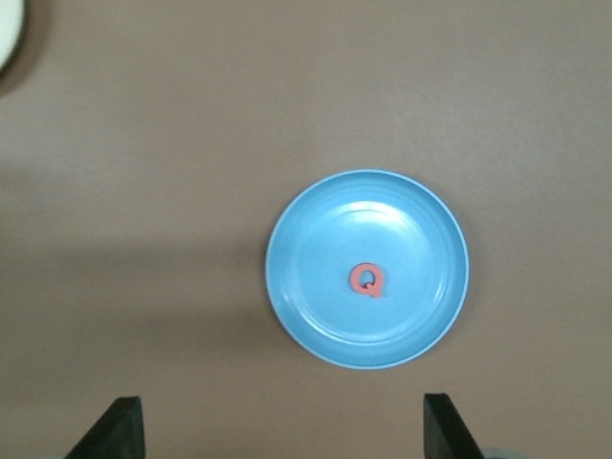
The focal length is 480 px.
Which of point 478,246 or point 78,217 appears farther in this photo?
point 78,217

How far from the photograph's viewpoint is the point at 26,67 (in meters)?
0.508

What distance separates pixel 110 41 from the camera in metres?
0.497

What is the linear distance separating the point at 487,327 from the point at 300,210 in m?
0.226

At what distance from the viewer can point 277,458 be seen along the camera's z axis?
20.39 inches

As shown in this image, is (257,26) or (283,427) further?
(283,427)

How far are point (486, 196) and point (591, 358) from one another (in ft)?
0.648

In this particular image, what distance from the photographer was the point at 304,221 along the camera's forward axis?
0.482 m

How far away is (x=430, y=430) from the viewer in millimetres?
141

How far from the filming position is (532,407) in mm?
487

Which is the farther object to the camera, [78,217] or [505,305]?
[78,217]

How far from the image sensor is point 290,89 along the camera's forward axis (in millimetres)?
485

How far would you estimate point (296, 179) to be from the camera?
491 mm

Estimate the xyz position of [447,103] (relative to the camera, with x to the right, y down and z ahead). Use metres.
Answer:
(0.141, -0.126, 0.472)

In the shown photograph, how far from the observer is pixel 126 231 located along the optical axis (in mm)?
513

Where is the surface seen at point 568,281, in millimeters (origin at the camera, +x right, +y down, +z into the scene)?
(264, 53, 473)

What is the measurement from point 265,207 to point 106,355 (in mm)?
242

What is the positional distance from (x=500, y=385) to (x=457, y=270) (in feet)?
0.437

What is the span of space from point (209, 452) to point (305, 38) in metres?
0.452

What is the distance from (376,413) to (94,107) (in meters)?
0.440

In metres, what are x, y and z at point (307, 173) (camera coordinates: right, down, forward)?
(0.002, -0.057, 0.490)
